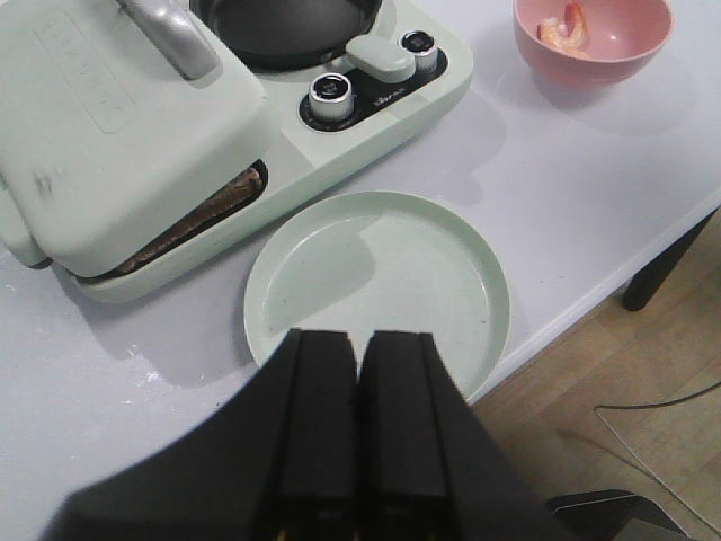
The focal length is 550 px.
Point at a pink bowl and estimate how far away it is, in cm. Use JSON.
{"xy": [629, 30], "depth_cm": 51.1}
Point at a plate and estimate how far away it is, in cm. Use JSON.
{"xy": [366, 262], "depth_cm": 41.3}
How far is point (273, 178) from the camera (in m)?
0.39
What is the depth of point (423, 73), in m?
0.44
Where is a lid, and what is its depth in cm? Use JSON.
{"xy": [116, 143], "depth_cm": 33.5}
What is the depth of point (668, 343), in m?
1.21
